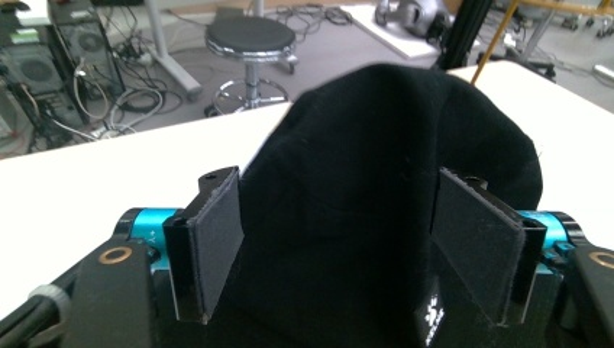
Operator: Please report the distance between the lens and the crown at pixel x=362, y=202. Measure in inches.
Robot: 6.3 inches
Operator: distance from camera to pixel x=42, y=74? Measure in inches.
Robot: 42.4 inches
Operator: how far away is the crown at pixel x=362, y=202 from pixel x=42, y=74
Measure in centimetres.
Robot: 136.1 centimetres
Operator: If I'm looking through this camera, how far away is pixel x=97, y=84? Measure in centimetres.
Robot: 131.2 centimetres
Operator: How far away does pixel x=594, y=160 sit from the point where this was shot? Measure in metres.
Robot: 0.395 metres
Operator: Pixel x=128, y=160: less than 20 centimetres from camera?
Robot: no
